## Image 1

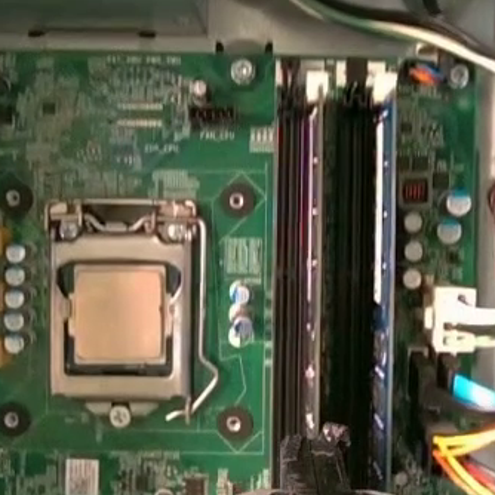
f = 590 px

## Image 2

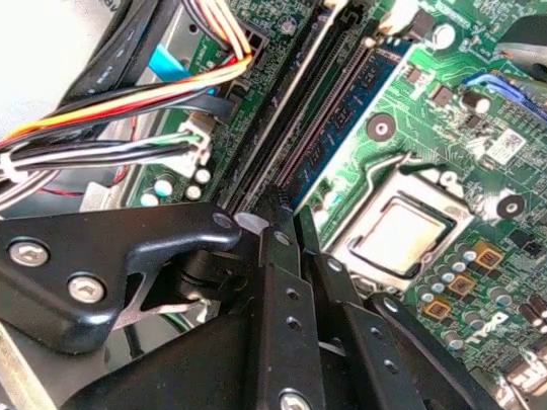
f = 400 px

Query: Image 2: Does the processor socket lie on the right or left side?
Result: Right
